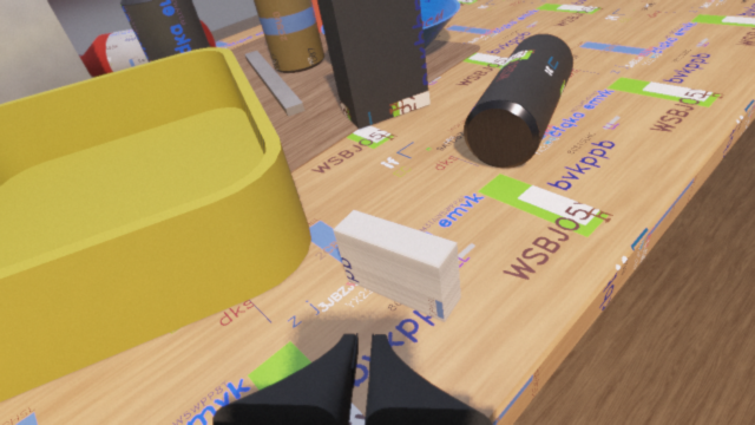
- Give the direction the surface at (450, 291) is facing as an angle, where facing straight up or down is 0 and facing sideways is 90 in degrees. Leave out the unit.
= 90
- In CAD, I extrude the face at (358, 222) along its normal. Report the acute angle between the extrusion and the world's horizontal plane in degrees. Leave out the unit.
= 90
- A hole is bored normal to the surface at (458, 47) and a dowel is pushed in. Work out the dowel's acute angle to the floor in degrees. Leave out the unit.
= 88
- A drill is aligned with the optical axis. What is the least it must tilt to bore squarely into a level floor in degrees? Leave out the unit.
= 52
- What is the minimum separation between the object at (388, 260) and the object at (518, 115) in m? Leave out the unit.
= 0.11
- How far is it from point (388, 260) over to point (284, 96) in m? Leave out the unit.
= 0.31
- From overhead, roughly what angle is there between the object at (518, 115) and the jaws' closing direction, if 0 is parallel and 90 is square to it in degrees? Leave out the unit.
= 64
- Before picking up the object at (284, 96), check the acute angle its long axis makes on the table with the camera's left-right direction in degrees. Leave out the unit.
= 65
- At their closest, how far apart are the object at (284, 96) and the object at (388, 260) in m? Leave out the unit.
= 0.24
